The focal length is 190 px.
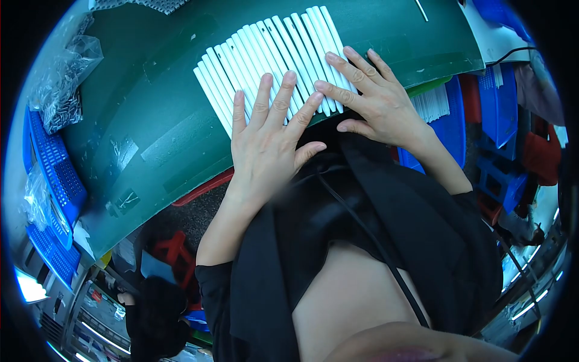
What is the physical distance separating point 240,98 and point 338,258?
0.720 ft

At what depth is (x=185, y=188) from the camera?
29.4 cm

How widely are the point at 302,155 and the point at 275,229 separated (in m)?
0.106

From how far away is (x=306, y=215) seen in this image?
22.4cm

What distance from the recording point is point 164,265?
3.602 feet

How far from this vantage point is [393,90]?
198mm

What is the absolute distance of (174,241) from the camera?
1.429m

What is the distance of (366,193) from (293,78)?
0.166 meters

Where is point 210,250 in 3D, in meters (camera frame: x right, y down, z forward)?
(-0.137, 0.105, 0.289)

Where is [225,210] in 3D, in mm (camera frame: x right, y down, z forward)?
(-94, 31, 258)

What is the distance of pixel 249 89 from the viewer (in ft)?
0.710

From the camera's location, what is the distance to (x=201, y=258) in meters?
0.306

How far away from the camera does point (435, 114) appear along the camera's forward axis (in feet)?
1.597

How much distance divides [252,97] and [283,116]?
0.051 metres

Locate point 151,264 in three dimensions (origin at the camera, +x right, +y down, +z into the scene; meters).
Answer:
(-1.089, 0.587, 1.068)

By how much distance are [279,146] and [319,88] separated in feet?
0.300

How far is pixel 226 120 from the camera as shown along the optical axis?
23.8cm
